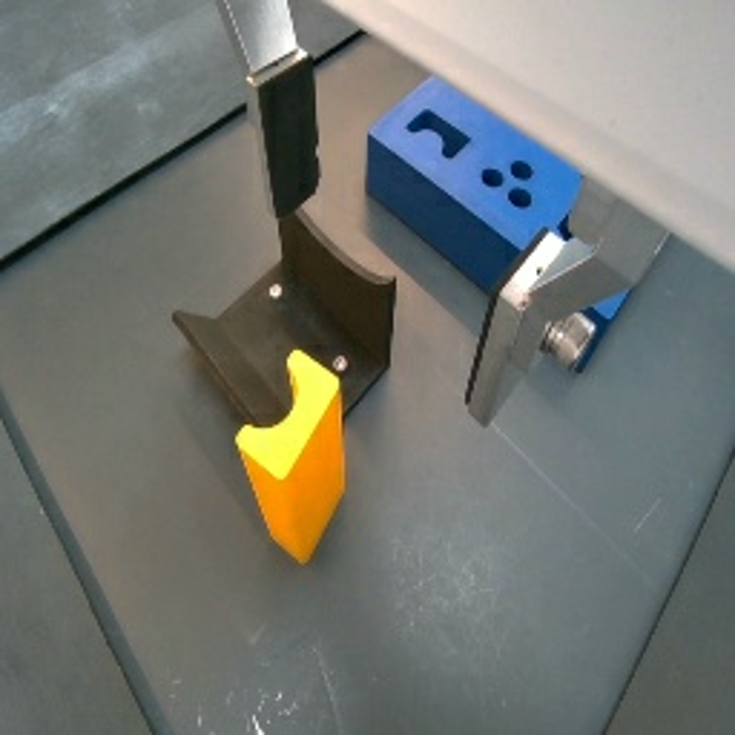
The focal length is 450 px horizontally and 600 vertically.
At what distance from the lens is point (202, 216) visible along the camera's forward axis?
0.414 metres

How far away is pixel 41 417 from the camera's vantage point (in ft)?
1.064

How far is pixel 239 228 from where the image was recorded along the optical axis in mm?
408

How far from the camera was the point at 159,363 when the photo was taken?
0.345 meters

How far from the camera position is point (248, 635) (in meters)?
0.263

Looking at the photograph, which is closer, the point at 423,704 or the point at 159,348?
the point at 423,704

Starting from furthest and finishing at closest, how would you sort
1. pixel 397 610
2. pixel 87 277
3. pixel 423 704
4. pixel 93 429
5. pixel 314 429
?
pixel 87 277 > pixel 93 429 > pixel 397 610 > pixel 423 704 > pixel 314 429

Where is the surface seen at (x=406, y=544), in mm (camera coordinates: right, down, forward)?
(30, 85, 287)

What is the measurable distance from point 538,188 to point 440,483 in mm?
196

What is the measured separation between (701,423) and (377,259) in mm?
264

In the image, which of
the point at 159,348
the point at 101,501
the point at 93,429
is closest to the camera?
the point at 101,501

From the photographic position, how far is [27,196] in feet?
1.269

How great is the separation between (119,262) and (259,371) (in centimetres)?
16.4

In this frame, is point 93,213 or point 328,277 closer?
point 328,277

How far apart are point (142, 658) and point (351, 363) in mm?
194

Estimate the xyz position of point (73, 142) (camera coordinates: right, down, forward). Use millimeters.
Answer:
(-260, -154, 404)

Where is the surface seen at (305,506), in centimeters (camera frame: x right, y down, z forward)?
(-2.8, 5.6, 23.9)

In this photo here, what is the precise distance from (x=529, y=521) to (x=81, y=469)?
1.002 ft

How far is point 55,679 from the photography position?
0.740 ft

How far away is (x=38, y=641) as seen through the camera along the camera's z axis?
9.13 inches

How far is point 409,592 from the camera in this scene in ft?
0.900

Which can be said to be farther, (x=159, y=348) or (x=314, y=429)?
(x=159, y=348)
